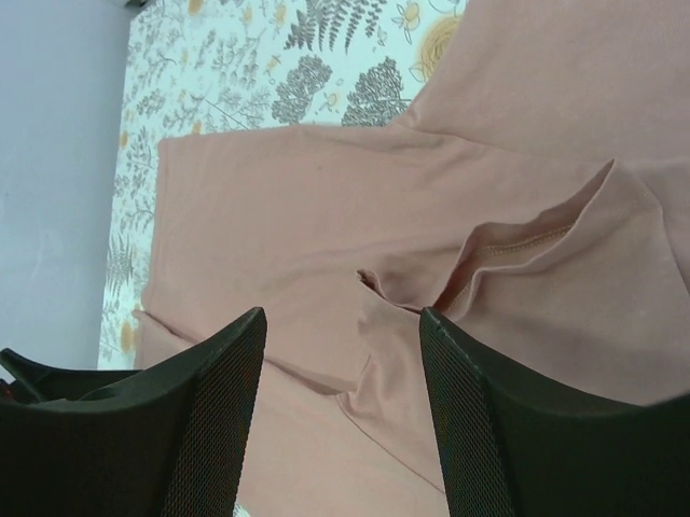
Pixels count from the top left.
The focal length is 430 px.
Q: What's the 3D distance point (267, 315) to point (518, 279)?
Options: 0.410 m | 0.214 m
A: 0.214 m
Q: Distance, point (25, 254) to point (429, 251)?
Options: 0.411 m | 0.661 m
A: 0.661 m
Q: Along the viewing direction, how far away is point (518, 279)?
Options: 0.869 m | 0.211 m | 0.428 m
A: 0.211 m
